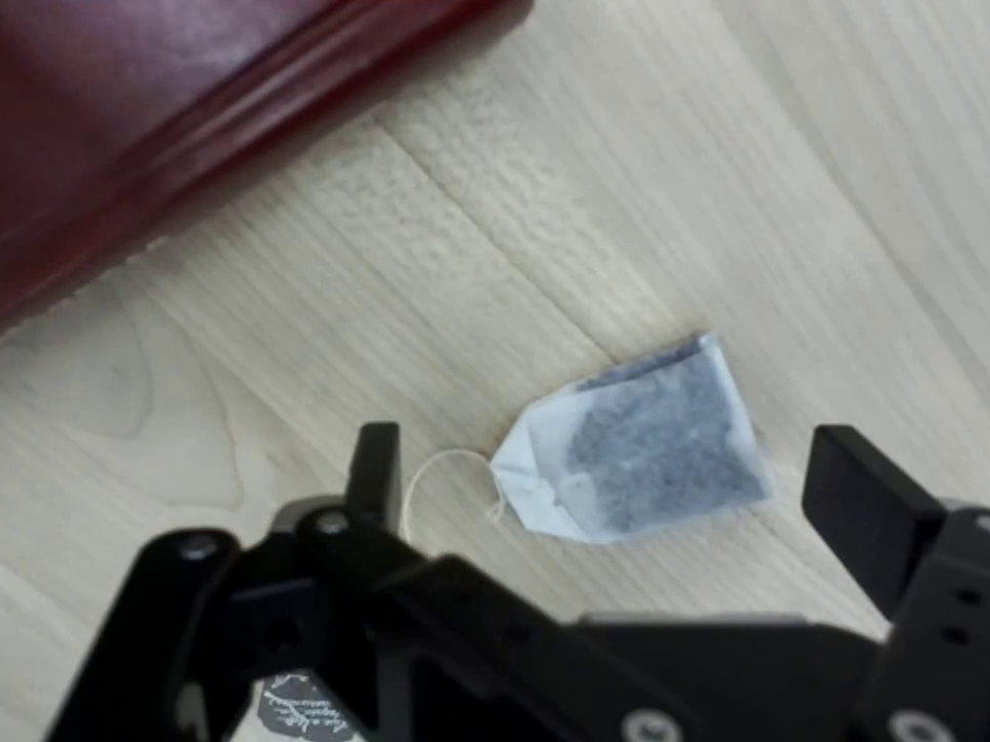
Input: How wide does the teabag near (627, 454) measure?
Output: 5.9 centimetres
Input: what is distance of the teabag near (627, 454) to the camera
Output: 17.7 centimetres
